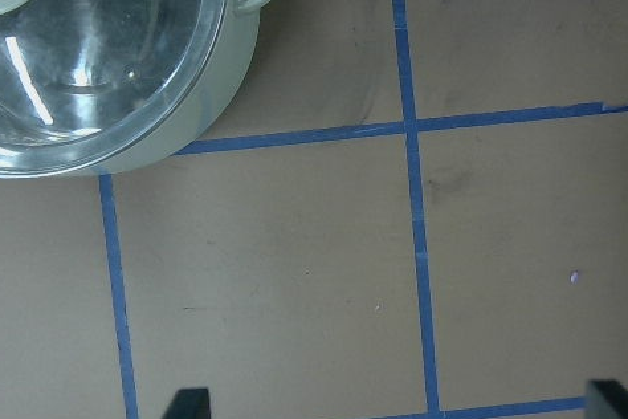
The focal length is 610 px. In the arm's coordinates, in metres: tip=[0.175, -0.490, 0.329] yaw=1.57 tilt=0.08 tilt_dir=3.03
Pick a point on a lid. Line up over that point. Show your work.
Lid: pixel (84, 37)
Spot straight below the gripper: (361, 237)
Gap right in the picture ≈ -0.181 m
Gap up in the picture ≈ 0.145 m
Picture right, in the arm's axes = (cos(yaw), sin(yaw)) = (cos(1.57), sin(1.57)) = (0.001, 1.000)
Picture up, in the arm's axes = (-sin(yaw), cos(yaw)) = (-1.000, 0.001)
Move = gap right · picture right + gap up · picture up = -0.181 · (0.001, 1.000) + 0.145 · (-1.000, 0.001) = (-0.145, -0.181) m
New position = tip + move = (0.175, -0.490) + (-0.145, -0.181) = (0.030, -0.671) m
Length of the move = √((-0.145)² + (-0.181)²) = 0.232 m
Lined up to begin with (within 0.02 m)? 0.232 ≥ 0.02, so no
